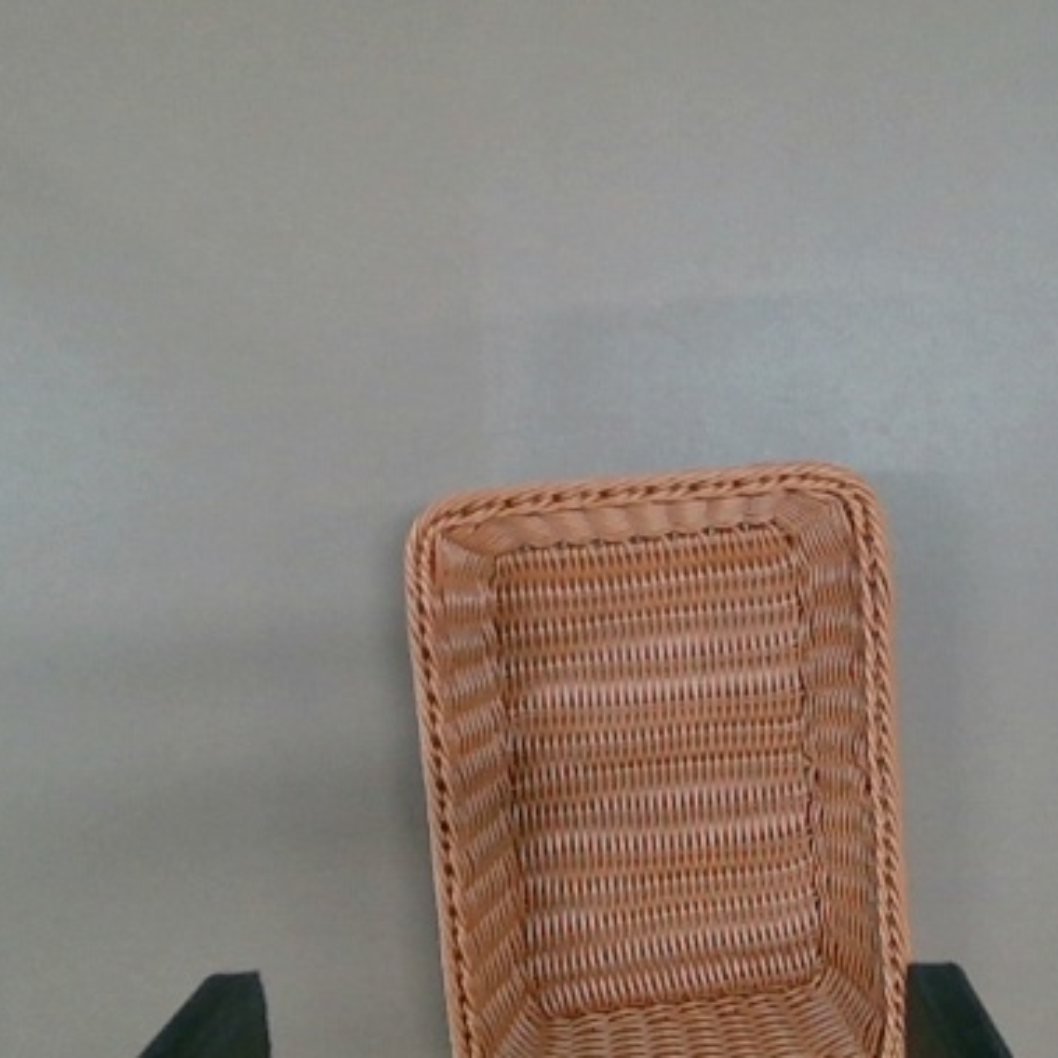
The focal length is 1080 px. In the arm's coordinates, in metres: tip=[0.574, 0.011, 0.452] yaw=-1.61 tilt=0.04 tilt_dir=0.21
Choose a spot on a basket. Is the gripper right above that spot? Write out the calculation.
Basket: pixel (649, 657)
Going straight down, the gripper lands at: (641, 637)
Offset right in the image ≈ 0.003 m
Offset up in the image ≈ -0.012 m
Image right, in the arm's axes = (cos(yaw), sin(yaw)) = (cos(-1.61), sin(-1.61)) = (-0.039, -0.999)
Image up, in the arm's axes = (-sin(yaw), cos(yaw)) = (0.999, -0.039)
Move = offset right × image right + offset up × image up = 0.003 × (-0.039, -0.999) + (-0.012) × (0.999, -0.039) = (-0.012, -0.003) m
Goal = tip + move = (0.574, 0.011) + (-0.012, -0.003) = (0.562, 0.008) m
Length of the move = √((-0.012)² + (-0.003)²) = 0.012 m
Lined up (within 0.02 m)? 0.012 < 0.02, so yes
